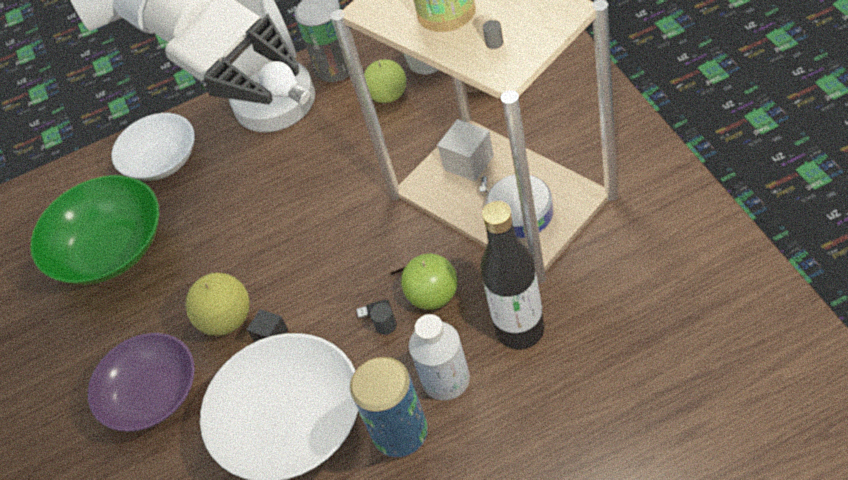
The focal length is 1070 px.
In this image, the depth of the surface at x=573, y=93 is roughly 1.52 meters.
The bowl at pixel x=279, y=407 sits 1.29 meters from the camera.
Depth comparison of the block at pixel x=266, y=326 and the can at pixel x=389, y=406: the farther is the block.
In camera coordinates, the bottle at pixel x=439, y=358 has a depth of 1.19 meters.
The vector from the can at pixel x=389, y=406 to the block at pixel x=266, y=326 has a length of 0.26 meters.
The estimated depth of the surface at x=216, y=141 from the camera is 1.59 meters.
